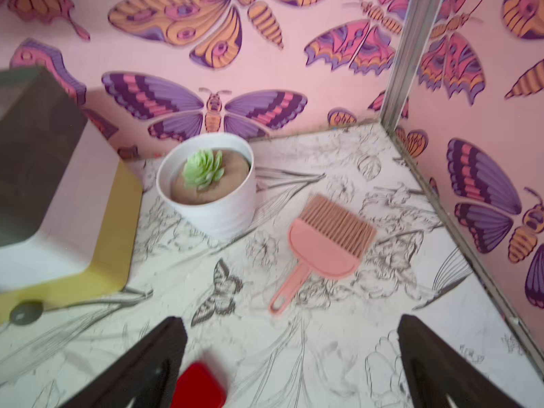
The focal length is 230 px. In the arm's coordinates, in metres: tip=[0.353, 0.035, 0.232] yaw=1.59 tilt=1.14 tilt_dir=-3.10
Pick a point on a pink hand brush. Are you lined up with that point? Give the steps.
Pink hand brush: pixel (329, 237)
Going straight down, the gripper lands at: (302, 375)
Error right in the picture ~ 0.047 m
Error up in the picture ~ 0.165 m
Picture right, in the arm's axes = (cos(yaw), sin(yaw)) = (cos(1.59), sin(1.59)) = (-0.019, 1.000)
Picture up, in the arm's axes = (-sin(yaw), cos(yaw)) = (-1.000, -0.019)
Move = error right * picture right + error up * picture up = 0.047 * (-0.019, 1.000) + 0.165 * (-1.000, -0.019) = (-0.166, 0.044) m
Target = tip + move = (0.353, 0.035) + (-0.166, 0.044) = (0.187, 0.079) m
Length of the move = sqrt((-0.166)**2 + 0.044**2) = 0.172 m
Lined up (within 0.02 m)? 0.172 >= 0.02, so no
